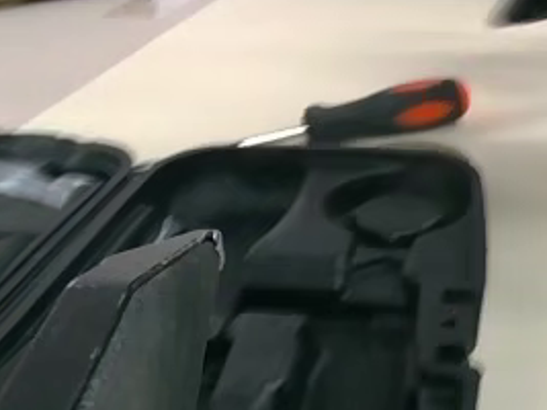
Guess how far pixel x=205, y=226 is from the lens. 0.321 m
Distance of pixel x=130, y=396 from camera < 0.04 m? Reply YES or NO. NO
Which is farther out, pixel x=201, y=177 or pixel x=46, y=91? Pixel x=46, y=91
How far away from the viewer does pixel x=373, y=101 sit? 0.411 m
How much distance separates the camera from pixel x=355, y=191? 0.326 m
At what distance from the camera does pixel x=91, y=144 appear? 0.372 m
